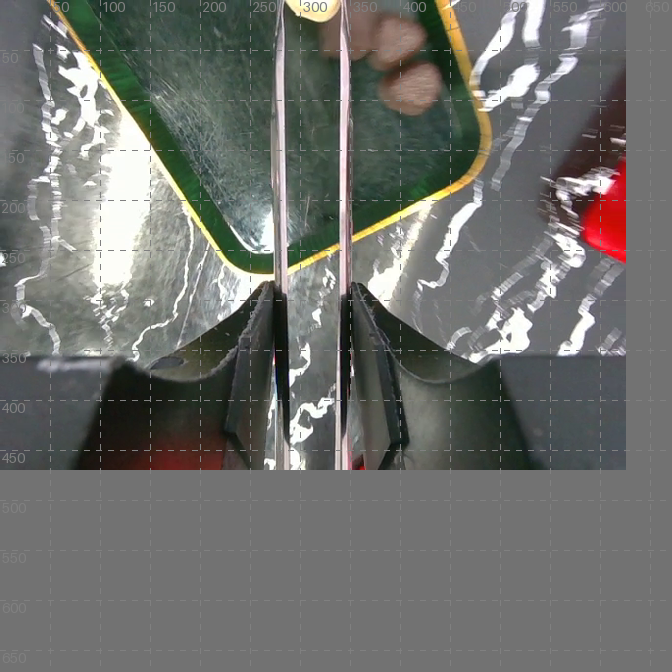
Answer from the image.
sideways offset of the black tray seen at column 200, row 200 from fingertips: left: 7.1cm
